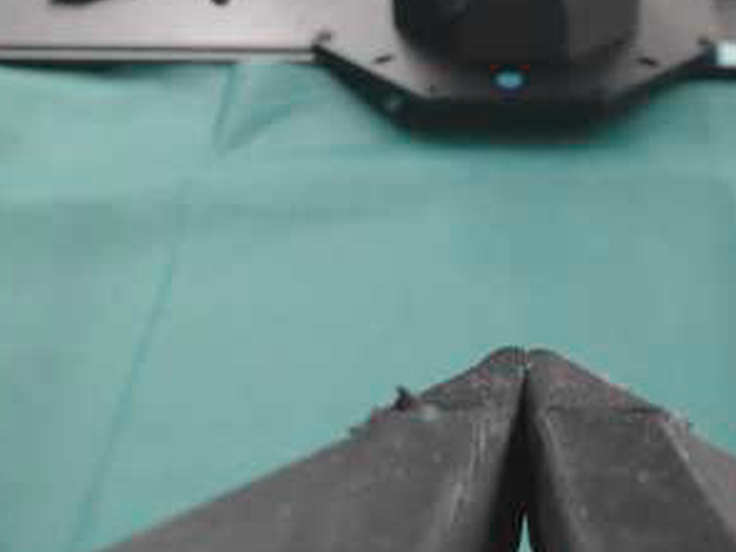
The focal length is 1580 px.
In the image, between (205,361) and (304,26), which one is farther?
(304,26)

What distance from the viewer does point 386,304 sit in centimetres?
60.6

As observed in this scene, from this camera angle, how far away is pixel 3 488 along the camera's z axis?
1.748 feet

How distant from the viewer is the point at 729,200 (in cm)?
65.2

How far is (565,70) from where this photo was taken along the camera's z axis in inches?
28.10

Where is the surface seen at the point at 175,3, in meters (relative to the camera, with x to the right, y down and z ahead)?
(-0.098, -0.139, 0.823)

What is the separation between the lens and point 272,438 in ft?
1.79

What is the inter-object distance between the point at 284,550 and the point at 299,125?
2.126 ft

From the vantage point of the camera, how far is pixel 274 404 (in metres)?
0.56

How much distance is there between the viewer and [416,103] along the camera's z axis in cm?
70.2

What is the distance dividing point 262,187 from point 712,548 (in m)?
0.61

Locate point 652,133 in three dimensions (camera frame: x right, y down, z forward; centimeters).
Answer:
(12.6, -6.4, 69.7)

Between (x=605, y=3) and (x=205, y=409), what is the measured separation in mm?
283

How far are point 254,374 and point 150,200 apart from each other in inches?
5.05

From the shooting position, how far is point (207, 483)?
52.8cm

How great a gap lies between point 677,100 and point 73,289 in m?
0.29

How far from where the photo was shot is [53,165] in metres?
0.69

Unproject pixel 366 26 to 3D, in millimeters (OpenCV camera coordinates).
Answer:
(0, -118, 756)

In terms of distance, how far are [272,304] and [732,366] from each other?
0.17 m

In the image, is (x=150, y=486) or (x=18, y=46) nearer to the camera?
(x=150, y=486)
